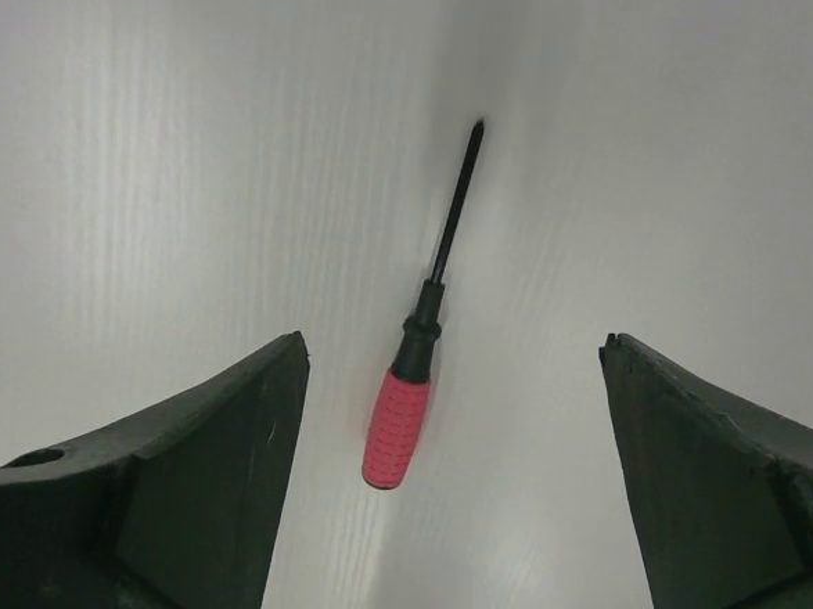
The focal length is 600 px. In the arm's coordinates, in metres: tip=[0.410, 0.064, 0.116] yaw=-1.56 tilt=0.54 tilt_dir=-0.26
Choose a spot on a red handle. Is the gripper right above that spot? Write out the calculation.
Red handle: at (400, 407)
Spot straight below the gripper: (416, 230)
Gap right in the picture ≈ -0.010 m
Gap up in the picture ≈ -0.075 m
Picture right, in the arm's axes = (cos(yaw), sin(yaw)) = (cos(-1.56), sin(-1.56)) = (0.011, -1.000)
Picture up, in the arm's axes = (-sin(yaw), cos(yaw)) = (1.000, 0.011)
Move = gap right * picture right + gap up * picture up = -0.010 * (0.011, -1.000) + (-0.075) * (1.000, 0.011) = (-0.075, 0.009) m
Target = tip + move = (0.410, 0.064) + (-0.075, 0.009) = (0.335, 0.073) m
Distance to move = sqrt((-0.075)^2 + 0.009^2) = 0.076 m
Lined up (within 0.02 m)? 0.076 >= 0.02, so no
